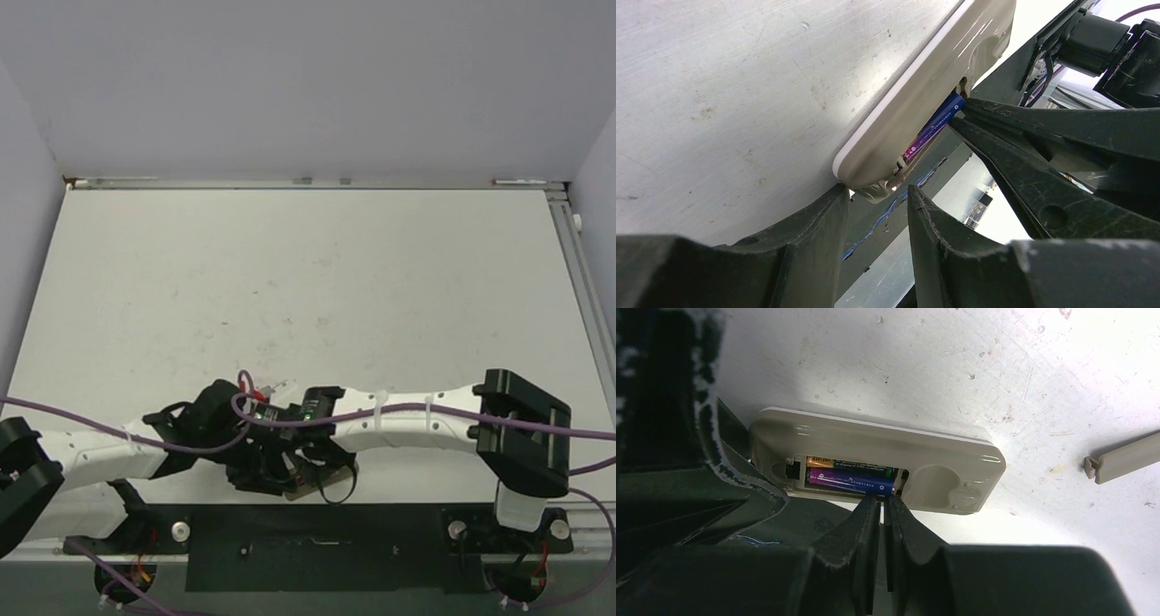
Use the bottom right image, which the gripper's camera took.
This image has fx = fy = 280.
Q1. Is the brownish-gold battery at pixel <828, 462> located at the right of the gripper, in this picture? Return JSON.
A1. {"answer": false}

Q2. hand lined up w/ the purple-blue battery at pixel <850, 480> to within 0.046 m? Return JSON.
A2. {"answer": true}

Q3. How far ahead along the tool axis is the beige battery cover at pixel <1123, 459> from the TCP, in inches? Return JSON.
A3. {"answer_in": 0.9}

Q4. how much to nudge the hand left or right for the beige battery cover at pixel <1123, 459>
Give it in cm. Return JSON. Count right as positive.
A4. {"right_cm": 14.4}

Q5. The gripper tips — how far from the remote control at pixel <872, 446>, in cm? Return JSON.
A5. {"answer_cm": 3.0}

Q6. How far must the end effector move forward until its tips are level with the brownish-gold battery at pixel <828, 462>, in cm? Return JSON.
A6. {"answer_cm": 0.5}

